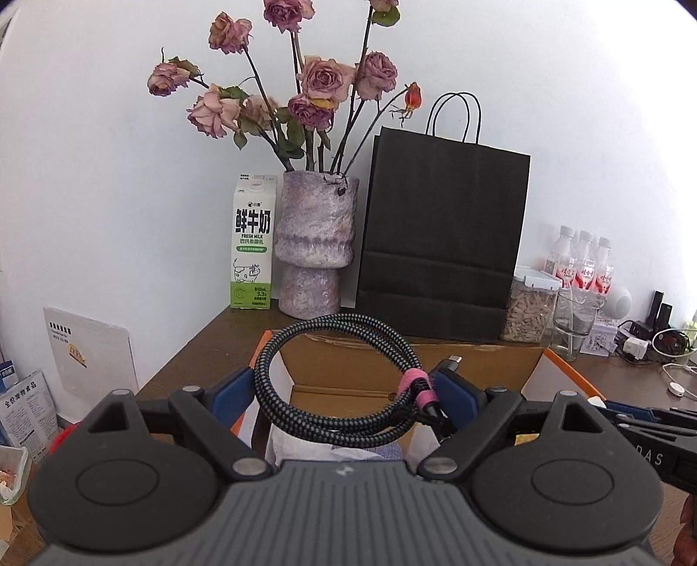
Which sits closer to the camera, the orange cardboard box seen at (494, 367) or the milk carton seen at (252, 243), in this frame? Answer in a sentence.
Out of the orange cardboard box seen at (494, 367) and the milk carton seen at (252, 243), closest to the camera is the orange cardboard box.
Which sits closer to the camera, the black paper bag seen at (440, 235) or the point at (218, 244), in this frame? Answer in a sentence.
Out of the black paper bag seen at (440, 235) and the point at (218, 244), closest to the camera is the black paper bag seen at (440, 235).
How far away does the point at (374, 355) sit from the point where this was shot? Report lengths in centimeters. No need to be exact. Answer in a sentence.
From the lens, the point at (374, 355) is about 33 cm away.
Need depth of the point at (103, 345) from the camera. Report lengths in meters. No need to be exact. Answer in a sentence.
The distance between the lens and the point at (103, 345) is 0.73 m.
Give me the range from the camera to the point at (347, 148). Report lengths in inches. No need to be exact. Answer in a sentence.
The z-distance from the camera to the point at (347, 148) is 21 in.
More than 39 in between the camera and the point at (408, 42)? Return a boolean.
false
